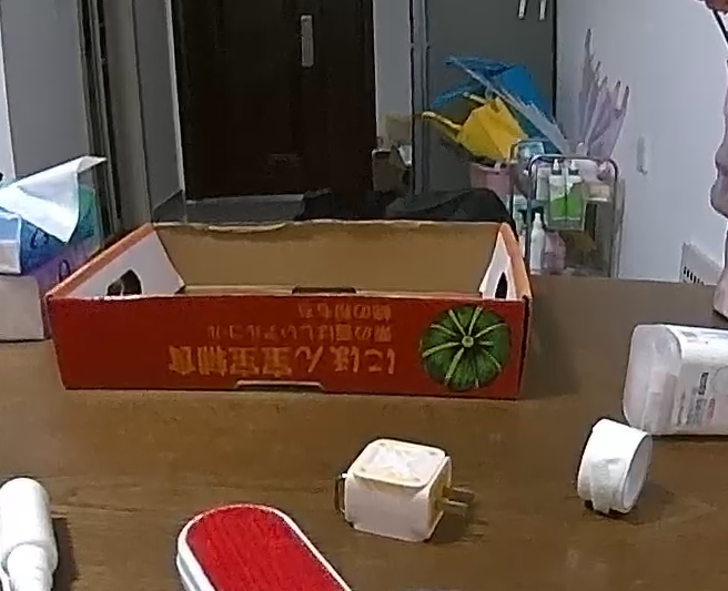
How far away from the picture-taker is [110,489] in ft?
1.452

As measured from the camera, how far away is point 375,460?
40.5 centimetres

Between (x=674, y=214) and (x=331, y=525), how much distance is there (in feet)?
5.220

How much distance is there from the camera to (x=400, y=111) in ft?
16.309

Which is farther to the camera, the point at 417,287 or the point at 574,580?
the point at 417,287

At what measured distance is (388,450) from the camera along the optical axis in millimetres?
415

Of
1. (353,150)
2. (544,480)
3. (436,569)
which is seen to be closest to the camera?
(436,569)

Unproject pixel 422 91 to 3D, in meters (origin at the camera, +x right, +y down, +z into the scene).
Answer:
(0.235, -0.826, 3.249)

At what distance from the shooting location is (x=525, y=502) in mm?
426

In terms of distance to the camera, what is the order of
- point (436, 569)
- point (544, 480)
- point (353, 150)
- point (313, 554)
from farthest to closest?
point (353, 150) > point (544, 480) > point (436, 569) > point (313, 554)

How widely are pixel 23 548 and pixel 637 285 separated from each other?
0.650 metres

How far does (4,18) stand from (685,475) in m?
2.965

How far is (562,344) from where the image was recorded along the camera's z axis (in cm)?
65.1

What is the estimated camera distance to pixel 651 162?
1956 mm

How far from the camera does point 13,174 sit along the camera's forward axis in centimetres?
287.0

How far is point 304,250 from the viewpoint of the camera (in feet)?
2.504

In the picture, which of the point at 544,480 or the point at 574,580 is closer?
the point at 574,580

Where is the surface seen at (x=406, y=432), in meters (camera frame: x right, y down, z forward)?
(0.026, 0.084, 0.504)

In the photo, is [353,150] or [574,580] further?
[353,150]

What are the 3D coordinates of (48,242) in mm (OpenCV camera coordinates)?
(-270, -55, 684)

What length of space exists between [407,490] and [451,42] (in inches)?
117.76

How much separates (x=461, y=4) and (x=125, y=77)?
1.909 meters

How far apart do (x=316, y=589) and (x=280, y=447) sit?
7.12 inches
